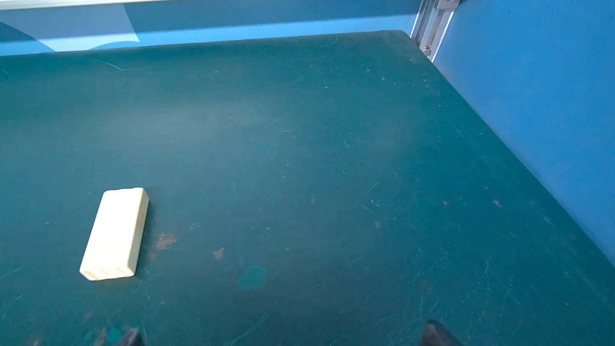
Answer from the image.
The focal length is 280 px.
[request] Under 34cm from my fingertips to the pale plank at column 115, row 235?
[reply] yes
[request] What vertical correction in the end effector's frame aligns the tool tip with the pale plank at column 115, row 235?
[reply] down: 2.4cm
